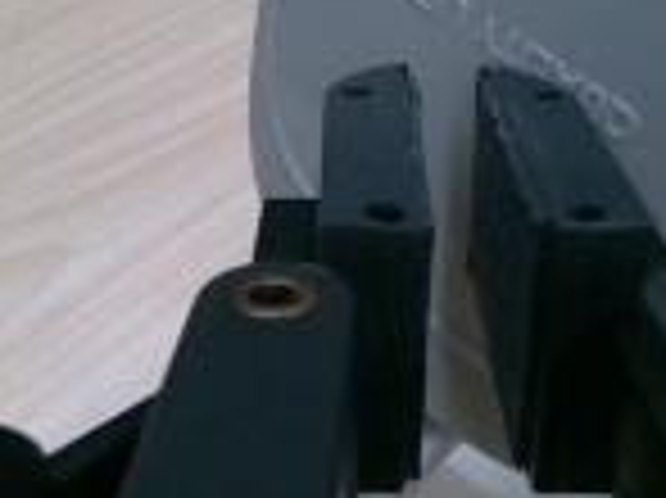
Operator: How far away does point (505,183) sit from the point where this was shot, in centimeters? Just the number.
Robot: 9.2
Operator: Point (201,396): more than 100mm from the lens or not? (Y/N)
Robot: N
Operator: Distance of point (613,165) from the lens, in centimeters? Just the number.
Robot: 8.9
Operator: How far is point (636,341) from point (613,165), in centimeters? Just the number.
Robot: 1.8
